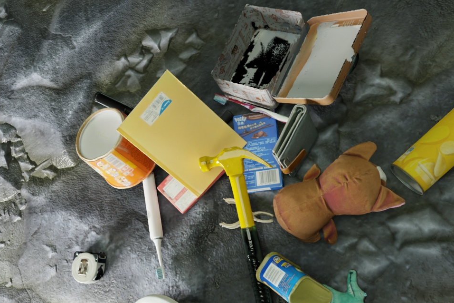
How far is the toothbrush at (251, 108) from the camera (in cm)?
84.8
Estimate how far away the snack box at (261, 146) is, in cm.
84.7
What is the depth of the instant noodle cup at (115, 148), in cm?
89.7
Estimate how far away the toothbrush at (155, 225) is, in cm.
88.6
